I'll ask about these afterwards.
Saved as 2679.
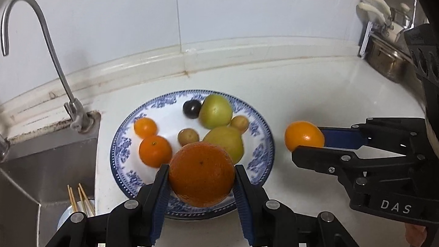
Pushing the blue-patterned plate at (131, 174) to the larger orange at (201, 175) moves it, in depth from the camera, closer
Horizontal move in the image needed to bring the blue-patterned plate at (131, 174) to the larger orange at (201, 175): right.
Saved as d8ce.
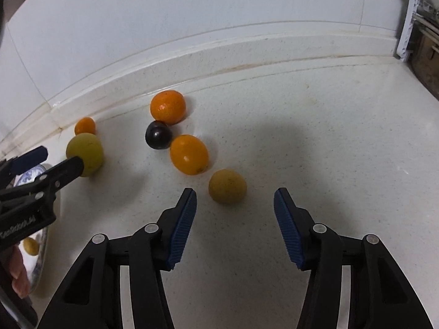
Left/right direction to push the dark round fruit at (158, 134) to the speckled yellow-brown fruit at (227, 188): right.
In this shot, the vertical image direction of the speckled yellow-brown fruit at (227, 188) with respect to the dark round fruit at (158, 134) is down.
